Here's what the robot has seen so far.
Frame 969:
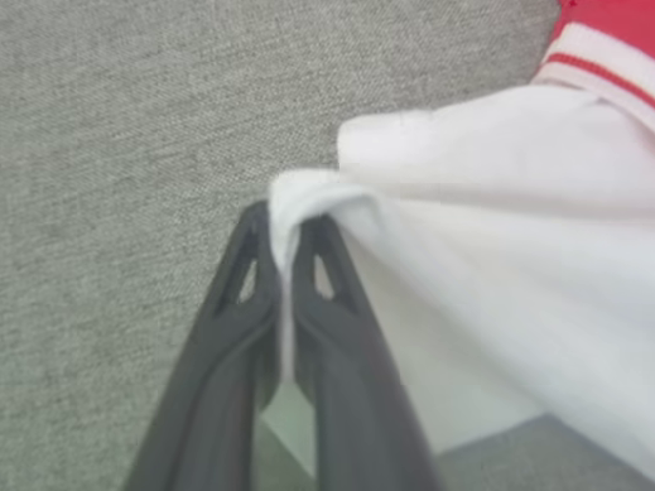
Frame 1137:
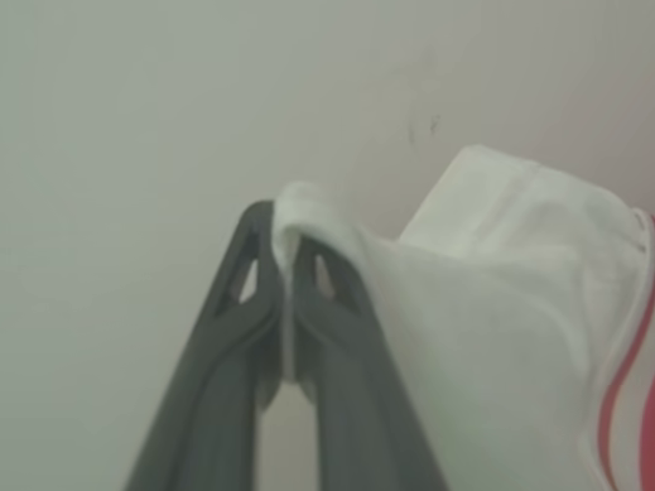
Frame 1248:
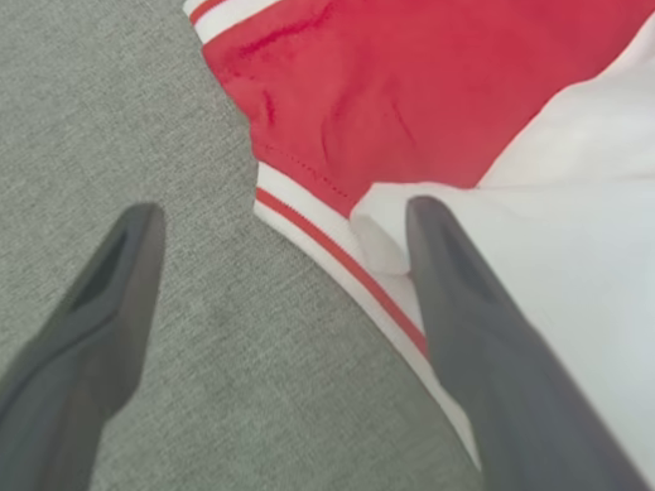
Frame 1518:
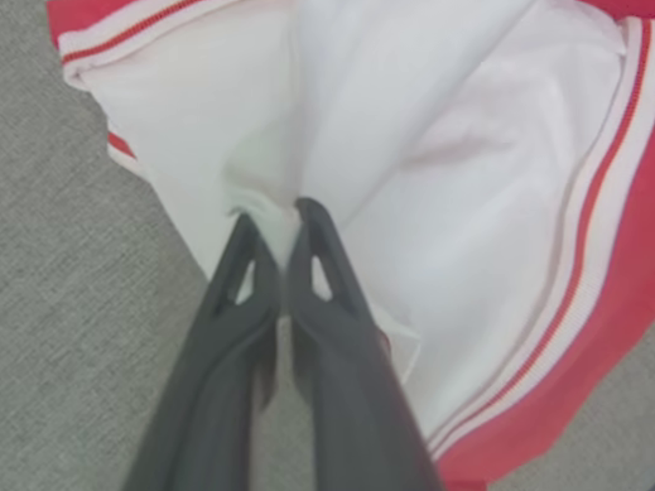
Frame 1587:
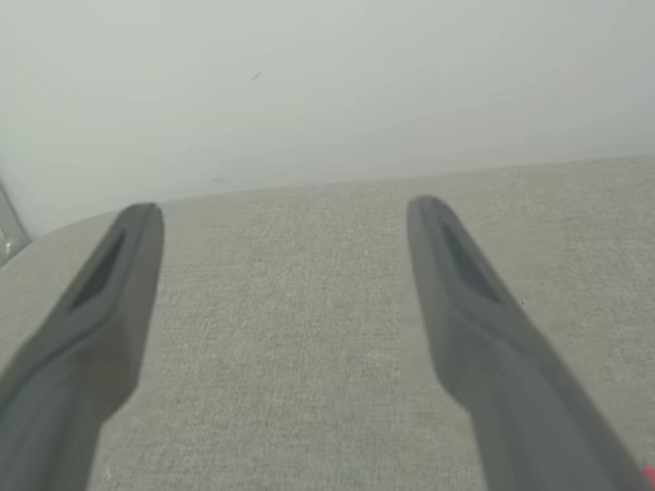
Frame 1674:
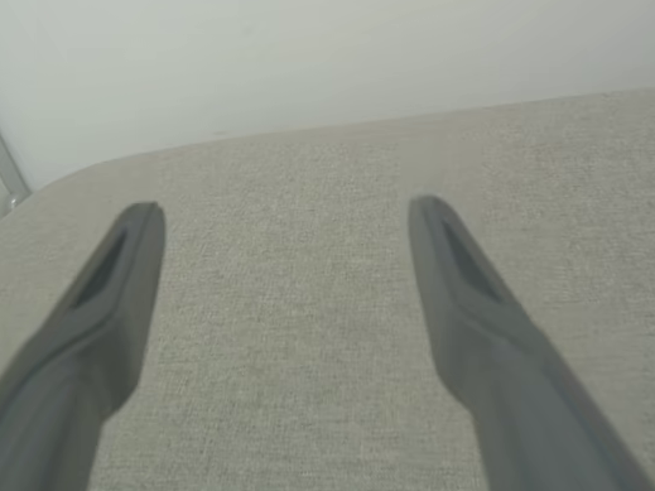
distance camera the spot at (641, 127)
0.372m
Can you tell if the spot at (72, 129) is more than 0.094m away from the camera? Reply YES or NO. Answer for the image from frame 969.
YES
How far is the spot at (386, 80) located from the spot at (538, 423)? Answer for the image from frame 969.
0.080m
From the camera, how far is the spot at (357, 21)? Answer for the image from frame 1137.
0.274m
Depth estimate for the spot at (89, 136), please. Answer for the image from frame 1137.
0.271m
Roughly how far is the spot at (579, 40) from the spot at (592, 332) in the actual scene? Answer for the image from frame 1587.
0.351m
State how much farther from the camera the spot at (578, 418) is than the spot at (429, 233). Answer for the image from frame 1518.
0.033m
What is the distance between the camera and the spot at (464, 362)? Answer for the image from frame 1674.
0.085m
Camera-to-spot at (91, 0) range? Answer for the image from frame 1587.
0.586m
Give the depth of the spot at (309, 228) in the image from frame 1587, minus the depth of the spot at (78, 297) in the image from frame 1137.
0.118m
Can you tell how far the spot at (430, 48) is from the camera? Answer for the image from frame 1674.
0.598m
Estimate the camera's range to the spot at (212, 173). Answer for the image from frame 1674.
0.446m
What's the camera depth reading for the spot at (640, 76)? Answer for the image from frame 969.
0.122m
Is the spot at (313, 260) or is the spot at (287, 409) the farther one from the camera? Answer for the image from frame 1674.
the spot at (313, 260)
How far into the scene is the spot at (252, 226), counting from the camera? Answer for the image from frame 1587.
0.429m
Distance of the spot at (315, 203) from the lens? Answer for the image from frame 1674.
0.373m
